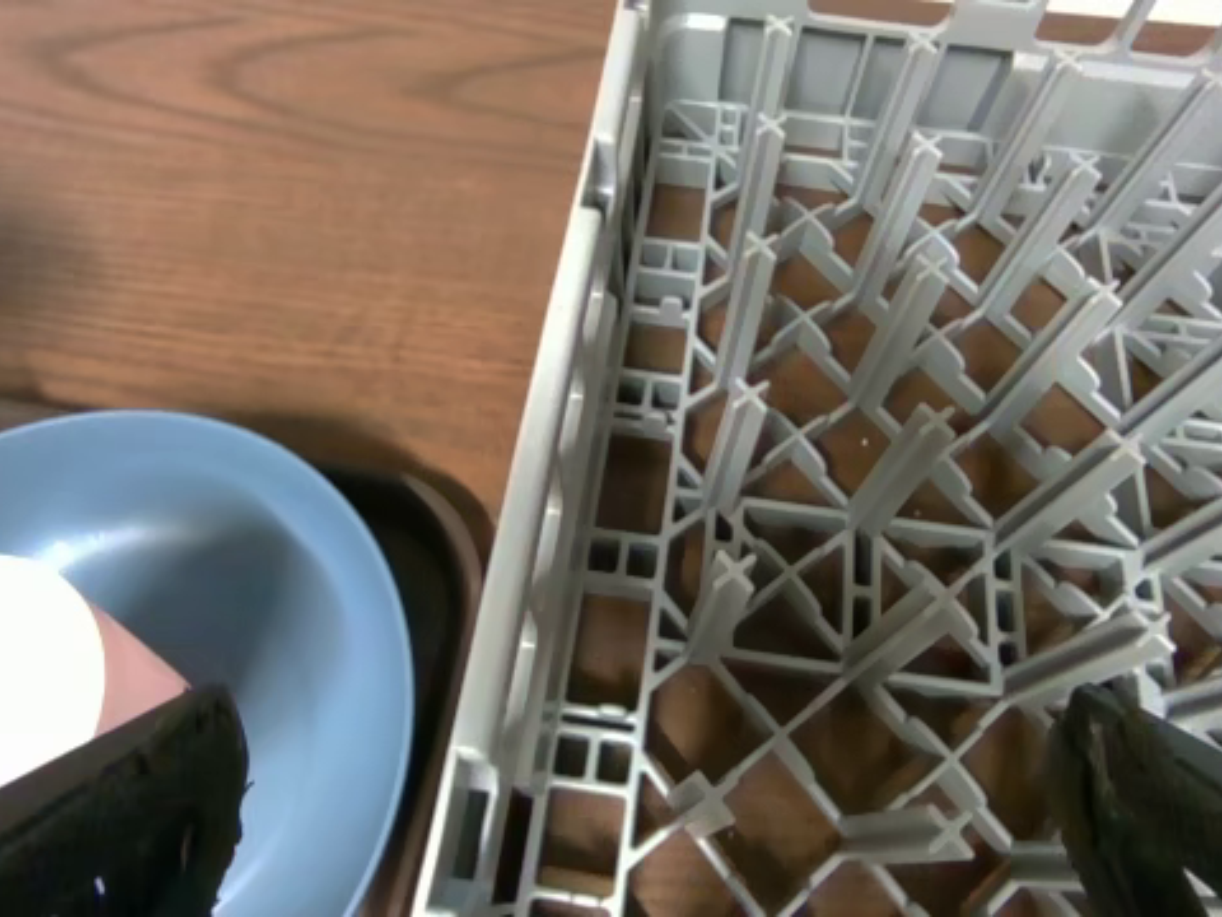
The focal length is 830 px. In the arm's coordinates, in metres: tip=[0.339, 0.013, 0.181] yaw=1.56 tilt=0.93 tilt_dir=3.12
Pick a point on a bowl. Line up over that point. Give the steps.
Bowl: at (199, 533)
Where the gripper would land: (628, 852)
Offset right in the image ≈ -0.153 m
Offset up in the image ≈ 0.100 m
Image right, in the arm's axes = (cos(yaw), sin(yaw)) = (cos(1.56), sin(1.56)) = (0.011, 1.000)
Image up, in the arm's axes = (-sin(yaw), cos(yaw)) = (-1.000, 0.011)
Move = offset right × image right + offset up × image up = -0.153 × (0.011, 1.000) + 0.100 × (-1.000, 0.011) = (-0.102, -0.152) m
Target = tip + move = (0.339, 0.013) + (-0.102, -0.152) = (0.237, -0.139) m
Length of the move = √((-0.102)² + (-0.152)²) = 0.183 m
Lined up to begin with (within 0.02 m)? 0.183 ≥ 0.02, so no
